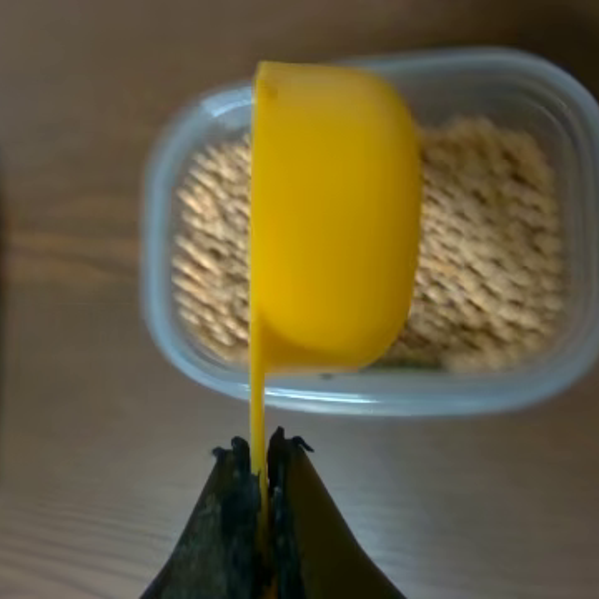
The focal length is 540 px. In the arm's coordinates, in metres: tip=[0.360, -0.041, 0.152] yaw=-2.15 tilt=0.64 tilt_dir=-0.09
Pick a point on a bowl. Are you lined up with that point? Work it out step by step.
Bowl: at (496, 84)
Where the gripper would land if it went straight down: (365, 417)
Gap right in the image ≈ 0.055 m
Gap up in the image ≈ 0.117 m
Image right, in the arm's axes = (cos(yaw), sin(yaw)) = (cos(-2.15), sin(-2.15)) = (-0.547, -0.837)
Image up, in the arm's axes = (-sin(yaw), cos(yaw)) = (0.837, -0.547)
Move = gap right * image right + gap up * image up = 0.055 * (-0.547, -0.837) + 0.117 * (0.837, -0.547) = (0.068, -0.110) m
Target = tip + move = (0.360, -0.041) + (0.068, -0.110) = (0.428, -0.151) m
Distance to move = sqrt(0.068^2 + (-0.110)^2) = 0.129 m
Lined up (within 0.02 m)? 0.129 >= 0.02, so no
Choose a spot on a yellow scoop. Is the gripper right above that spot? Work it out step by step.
Yellow scoop: at (335, 132)
Where the gripper would land if it went straight down: (365, 417)
Gap right in the image ≈ 0.017 m (measured parallel to the ground, though from here the point appears left of the landing spot)
Gap up in the image ≈ 0.064 m
Image right, in the arm's axes = (cos(yaw), sin(yaw)) = (cos(-2.15), sin(-2.15)) = (-0.547, -0.837)
Image up, in the arm's axes = (-sin(yaw), cos(yaw)) = (0.837, -0.547)
Move = gap right * image right + gap up * image up = 0.017 * (-0.547, -0.837) + 0.064 * (0.837, -0.547) = (0.044, -0.049) m
Target = tip + move = (0.360, -0.041) + (0.044, -0.049) = (0.404, -0.090) m
Distance to move = sqrt(0.044^2 + (-0.049)^2) = 0.066 m
Lined up (within 0.02 m)? 0.066 >= 0.02, so no
